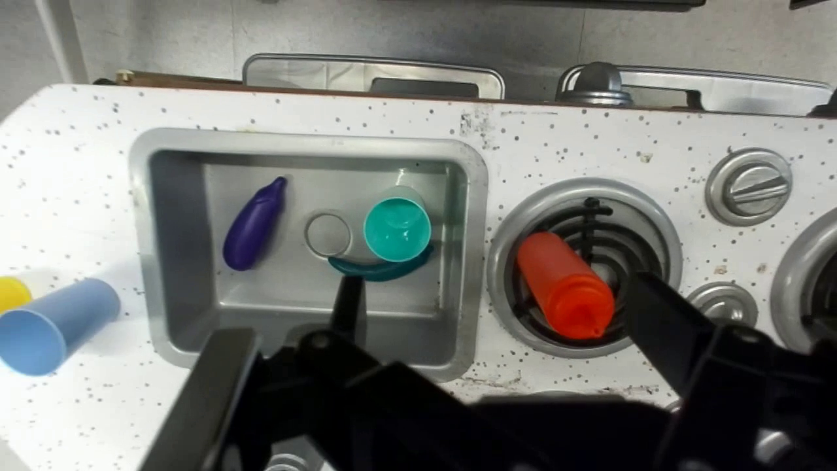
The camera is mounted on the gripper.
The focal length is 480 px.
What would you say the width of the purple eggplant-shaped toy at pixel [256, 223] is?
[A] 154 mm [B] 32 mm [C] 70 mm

[B] 32 mm

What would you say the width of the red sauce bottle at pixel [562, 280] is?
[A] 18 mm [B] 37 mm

[B] 37 mm

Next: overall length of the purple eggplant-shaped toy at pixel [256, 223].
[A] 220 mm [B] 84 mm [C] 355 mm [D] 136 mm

[B] 84 mm

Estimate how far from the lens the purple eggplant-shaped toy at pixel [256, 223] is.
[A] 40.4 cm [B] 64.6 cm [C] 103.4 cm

[A] 40.4 cm

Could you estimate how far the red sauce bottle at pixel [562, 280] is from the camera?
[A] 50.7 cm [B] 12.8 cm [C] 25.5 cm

[C] 25.5 cm

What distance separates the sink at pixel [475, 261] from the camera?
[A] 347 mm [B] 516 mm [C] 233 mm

[A] 347 mm

